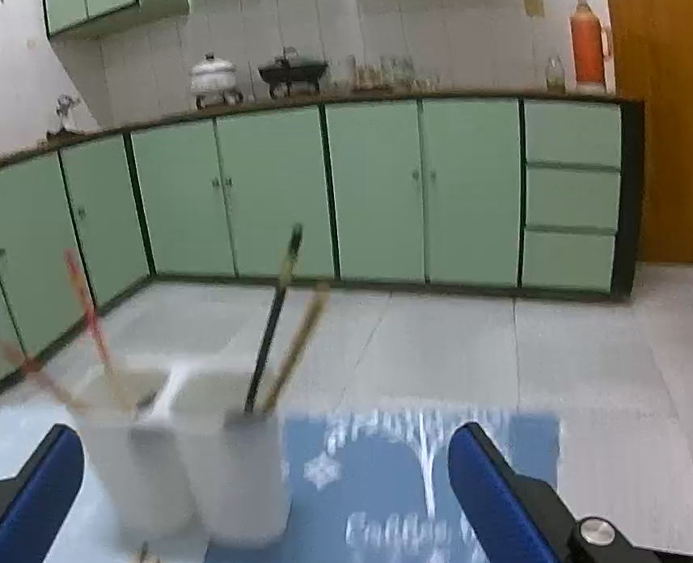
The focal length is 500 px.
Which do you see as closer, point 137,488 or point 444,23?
point 137,488

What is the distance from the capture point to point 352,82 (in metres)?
1.865

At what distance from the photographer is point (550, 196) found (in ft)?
5.558

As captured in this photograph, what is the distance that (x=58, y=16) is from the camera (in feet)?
6.544

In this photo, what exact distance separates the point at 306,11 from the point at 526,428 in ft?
7.410

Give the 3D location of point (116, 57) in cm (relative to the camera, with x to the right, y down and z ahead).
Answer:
(-130.2, -134.9, 248.0)

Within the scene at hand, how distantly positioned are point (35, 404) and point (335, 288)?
4.172 ft

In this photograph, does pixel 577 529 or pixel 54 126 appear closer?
pixel 577 529

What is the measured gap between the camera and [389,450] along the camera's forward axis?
42.6 cm

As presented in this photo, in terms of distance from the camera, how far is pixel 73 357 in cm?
165.3

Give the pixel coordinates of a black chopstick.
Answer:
(276,311)

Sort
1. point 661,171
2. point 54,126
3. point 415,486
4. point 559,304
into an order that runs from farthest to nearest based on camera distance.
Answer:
point 54,126, point 661,171, point 559,304, point 415,486

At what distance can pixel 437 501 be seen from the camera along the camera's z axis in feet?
1.202

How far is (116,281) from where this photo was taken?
2055 millimetres

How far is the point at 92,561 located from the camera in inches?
11.83

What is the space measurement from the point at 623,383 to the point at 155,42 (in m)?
2.717

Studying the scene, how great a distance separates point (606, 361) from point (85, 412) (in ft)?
5.074

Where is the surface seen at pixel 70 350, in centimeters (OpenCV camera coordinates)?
(-106.2, 26.8, 169.8)

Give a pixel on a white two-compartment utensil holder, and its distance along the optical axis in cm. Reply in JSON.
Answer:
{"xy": [192, 465], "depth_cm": 30.0}
